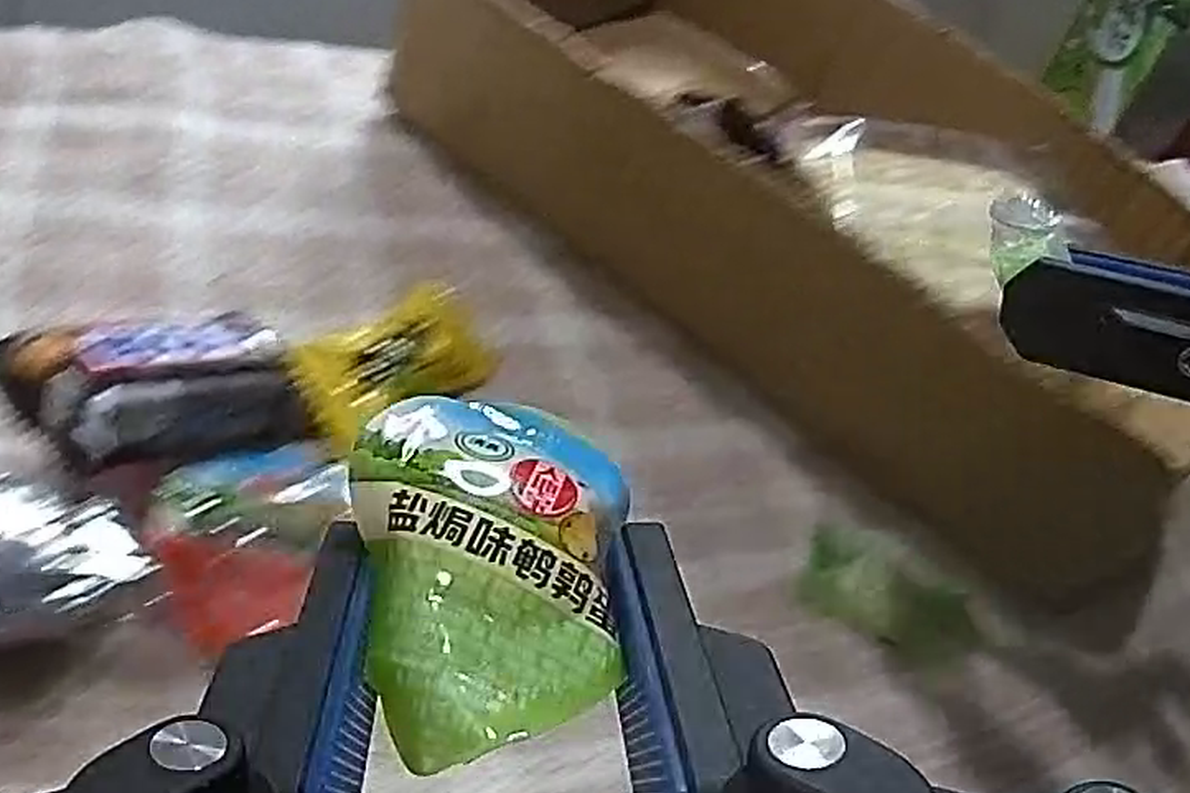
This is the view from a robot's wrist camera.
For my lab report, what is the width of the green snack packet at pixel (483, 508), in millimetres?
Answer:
25 mm
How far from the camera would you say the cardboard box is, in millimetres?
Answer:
229 mm
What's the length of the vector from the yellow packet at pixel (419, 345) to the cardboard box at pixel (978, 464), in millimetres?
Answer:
141 mm
